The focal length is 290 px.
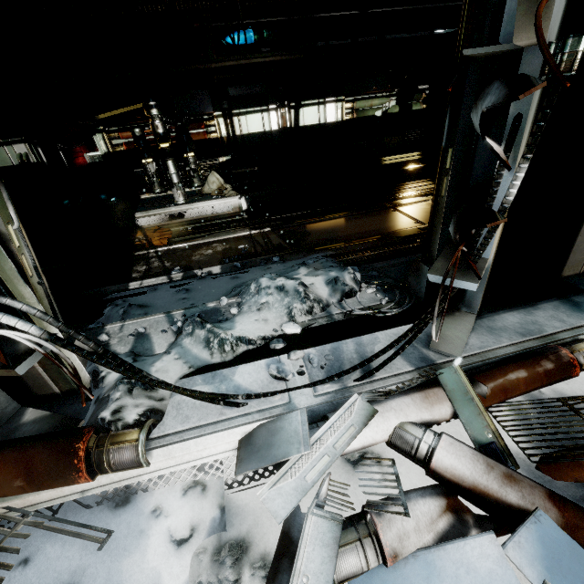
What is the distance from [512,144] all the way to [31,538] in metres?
3.80

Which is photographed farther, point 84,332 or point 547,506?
point 84,332

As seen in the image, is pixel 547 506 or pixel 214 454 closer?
pixel 547 506

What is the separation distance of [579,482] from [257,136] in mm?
10031

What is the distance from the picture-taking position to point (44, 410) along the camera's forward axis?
247 centimetres

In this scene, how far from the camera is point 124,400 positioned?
221cm

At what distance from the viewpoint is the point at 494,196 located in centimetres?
182

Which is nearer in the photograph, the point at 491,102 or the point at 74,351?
the point at 491,102

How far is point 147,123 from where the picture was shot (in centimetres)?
860

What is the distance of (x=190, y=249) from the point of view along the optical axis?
21.0 ft

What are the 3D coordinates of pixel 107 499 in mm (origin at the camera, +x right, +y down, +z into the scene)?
(-1261, 1416, 1992)

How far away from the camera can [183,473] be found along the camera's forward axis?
2.06 metres

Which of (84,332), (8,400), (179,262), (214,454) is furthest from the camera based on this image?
(179,262)

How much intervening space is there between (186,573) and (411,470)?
155 centimetres

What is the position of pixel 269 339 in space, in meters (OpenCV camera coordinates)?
(-0.22, 0.48, 2.91)

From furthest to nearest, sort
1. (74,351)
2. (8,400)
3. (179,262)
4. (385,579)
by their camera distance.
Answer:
(179,262) → (8,400) → (74,351) → (385,579)

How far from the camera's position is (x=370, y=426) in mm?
2037

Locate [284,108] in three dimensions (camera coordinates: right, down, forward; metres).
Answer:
(-0.23, -5.54, 8.80)

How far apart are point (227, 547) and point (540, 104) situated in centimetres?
375

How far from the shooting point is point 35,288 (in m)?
2.27

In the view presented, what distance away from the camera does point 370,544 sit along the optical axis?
1525mm

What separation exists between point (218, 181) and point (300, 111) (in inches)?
134

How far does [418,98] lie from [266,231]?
295 inches
